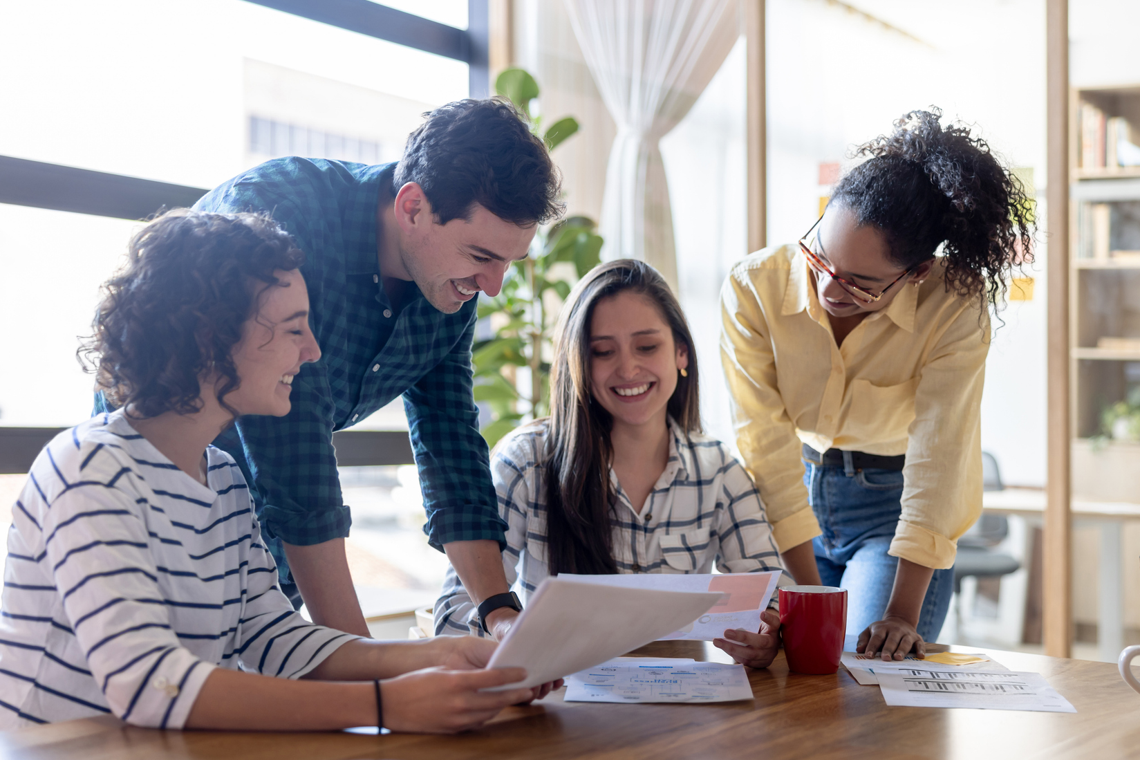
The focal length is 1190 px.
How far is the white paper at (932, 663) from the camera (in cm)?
134.3
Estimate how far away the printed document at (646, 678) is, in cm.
123.4
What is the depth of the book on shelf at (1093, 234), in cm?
327.3
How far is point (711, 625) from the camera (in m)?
1.301
